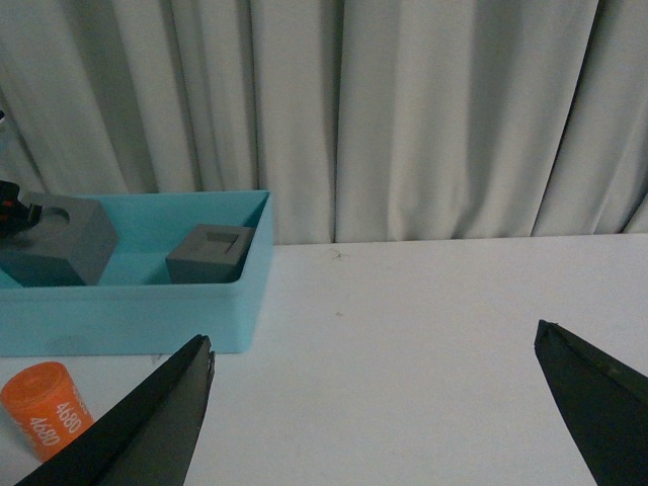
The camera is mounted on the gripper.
**Question:** How far does the surface at (45, 382) lie from the point of view of this shot, in millimetres?
**Answer:** ~331 millimetres

**Question:** Which of these is closer to the viewer: the surface at (380, 116) or the surface at (497, 248)?
**Answer:** the surface at (380, 116)

**Question:** Looking at this photo, what's the depth of the surface at (571, 230), in millimetres?
**Answer:** ~657 millimetres

**Question:** What's the camera depth reading for the surface at (547, 136), in millimetres?
**Answer:** ~560 millimetres

**Question:** I want to know how far the surface at (569, 274) is from the camera. Report lengths in millimetres.
**Answer:** ~573 millimetres

**Question:** I'm checking: the surface at (563, 244) further than 1000 millimetres from the camera? Yes or no?
**Answer:** no

